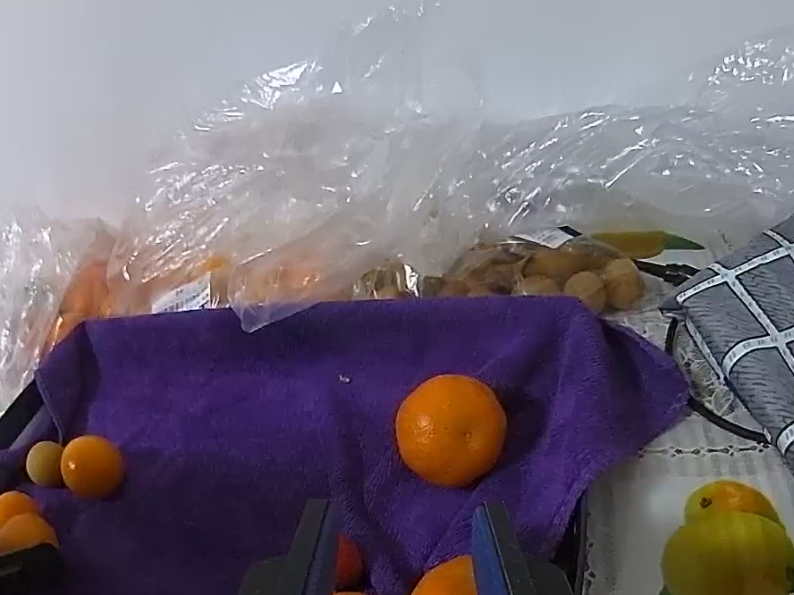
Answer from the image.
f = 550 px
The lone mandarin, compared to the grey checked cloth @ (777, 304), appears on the left side in the image.
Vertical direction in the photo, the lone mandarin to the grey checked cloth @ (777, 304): up.
